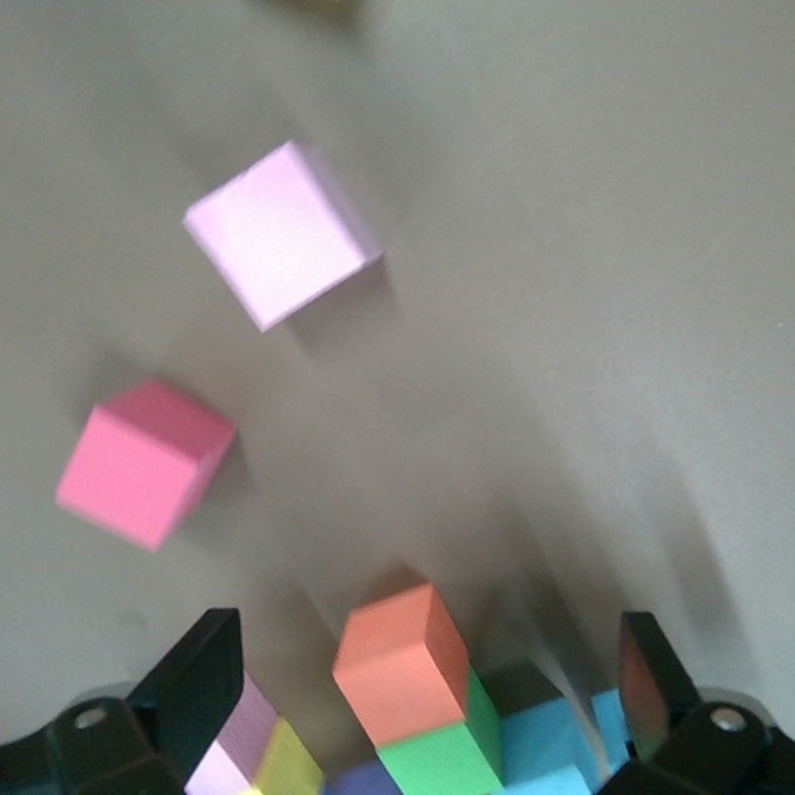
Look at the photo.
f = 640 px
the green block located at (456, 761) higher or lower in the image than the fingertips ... Lower
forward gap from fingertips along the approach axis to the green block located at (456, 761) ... 21 centimetres
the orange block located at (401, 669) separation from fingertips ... 23 centimetres
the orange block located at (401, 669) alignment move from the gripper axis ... Left 3 centimetres / down 11 centimetres
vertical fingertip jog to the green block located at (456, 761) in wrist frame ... Down 17 centimetres
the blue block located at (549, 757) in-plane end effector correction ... Right 6 centimetres / down 18 centimetres
